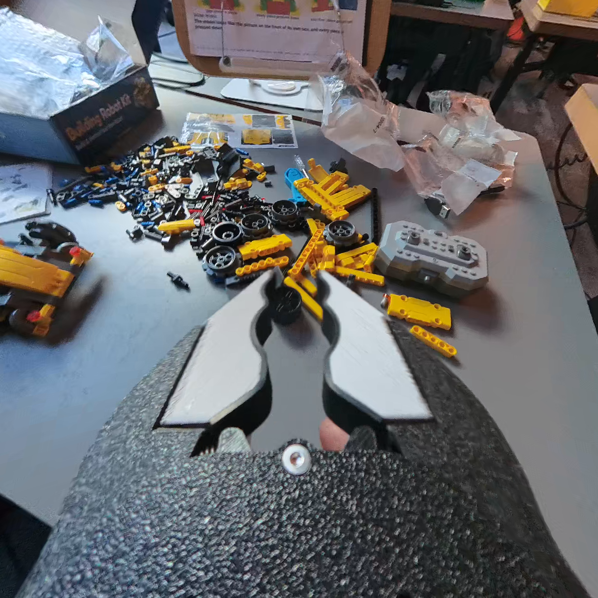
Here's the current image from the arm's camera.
Query: Does the small black ribbed toy wheel at column 286, row 304 fall at a range of less than 20 inches from the camera?
A: Yes
B: No
Result: A
Query: What's the straight distance from the grey studded battery-box block at column 433, row 255 over to the dark cardboard kit box at column 84, row 110?
A: 10.3 inches
B: 18.3 inches
C: 32.7 inches
D: 58.2 inches
Result: B
Query: Based on this photo, what's the distance between point column 187, row 6 and the small black ribbed toy wheel at column 286, row 304?
A: 29.2 inches
B: 19.7 inches
Result: B
Query: Looking at this photo, would you say the dark cardboard kit box at column 84, row 110 is nearer to the camera than point column 471, row 293?
A: Yes
B: No
Result: B
Query: For this photo, is point column 540, row 173 or the grey studded battery-box block at column 433, row 255 closer to the camera?
A: point column 540, row 173
B: the grey studded battery-box block at column 433, row 255
Result: B
Query: So which is further, point column 225, row 50 or point column 458, row 351?
A: point column 458, row 351
B: point column 225, row 50
Result: B
